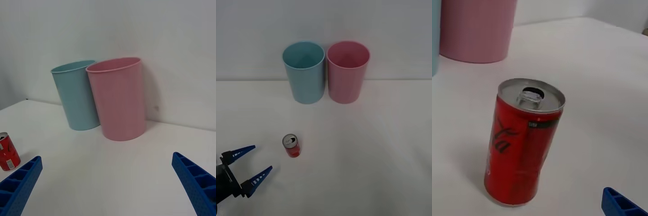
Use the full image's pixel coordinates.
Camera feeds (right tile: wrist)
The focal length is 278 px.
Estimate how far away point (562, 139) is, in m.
0.34
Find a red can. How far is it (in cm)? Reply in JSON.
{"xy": [522, 141], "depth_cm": 20.5}
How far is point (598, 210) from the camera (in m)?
0.25
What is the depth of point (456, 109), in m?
0.37
